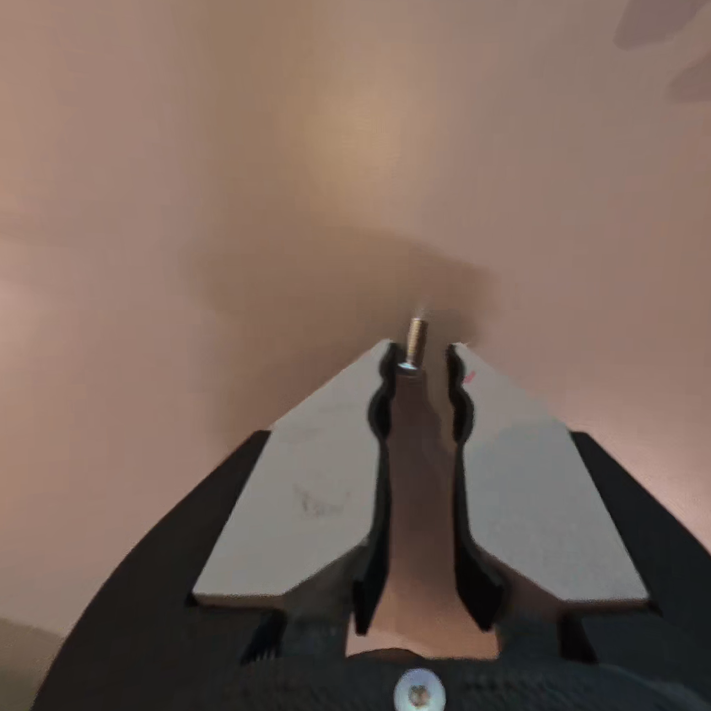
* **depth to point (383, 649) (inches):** 6.7
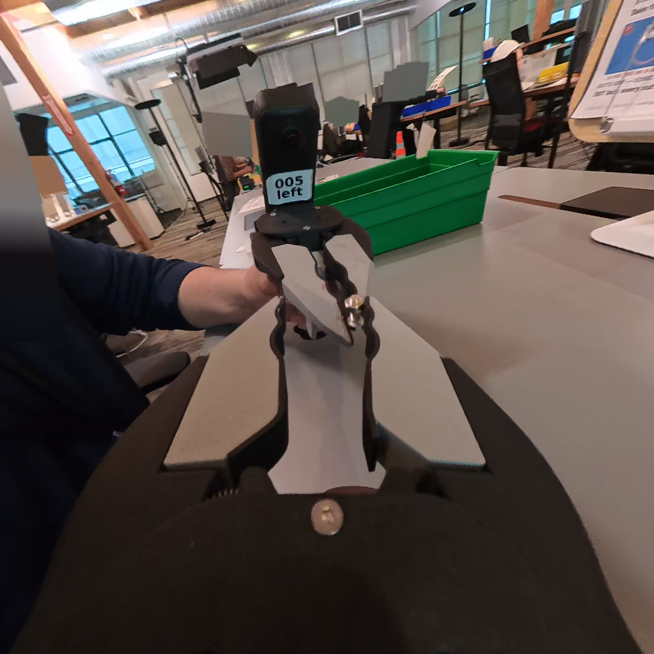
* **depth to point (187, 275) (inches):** 14.9
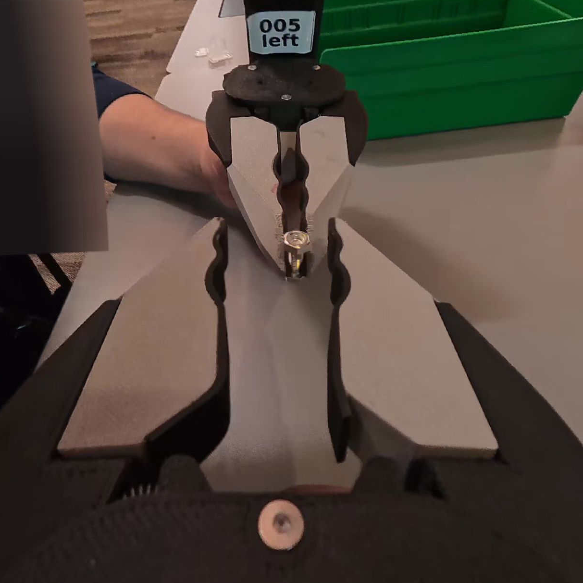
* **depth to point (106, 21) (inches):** 128.2
